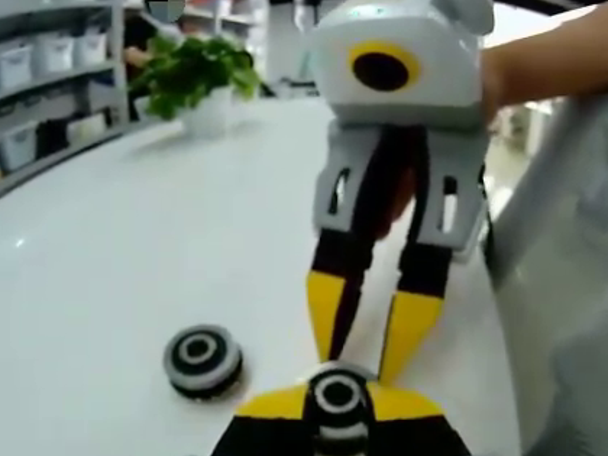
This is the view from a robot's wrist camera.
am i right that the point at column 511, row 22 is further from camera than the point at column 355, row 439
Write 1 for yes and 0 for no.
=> 1
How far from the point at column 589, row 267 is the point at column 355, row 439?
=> 18.0 cm
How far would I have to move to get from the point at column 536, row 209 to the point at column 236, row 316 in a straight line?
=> 24.9 cm
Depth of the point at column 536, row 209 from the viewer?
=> 20.4 cm
